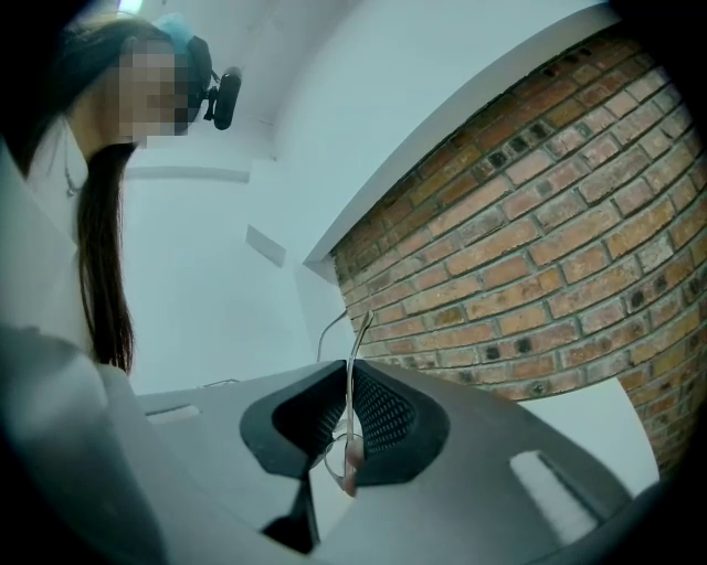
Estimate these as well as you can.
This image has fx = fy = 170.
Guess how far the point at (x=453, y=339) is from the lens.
Close to 0.403 metres.
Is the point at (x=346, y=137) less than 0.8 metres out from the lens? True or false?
True
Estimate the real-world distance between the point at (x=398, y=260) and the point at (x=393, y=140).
0.347 metres
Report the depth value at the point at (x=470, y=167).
Roughly 0.331 metres from the viewpoint.
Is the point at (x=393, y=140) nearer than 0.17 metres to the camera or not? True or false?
False
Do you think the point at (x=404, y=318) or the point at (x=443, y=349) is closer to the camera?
Going with the point at (x=443, y=349).
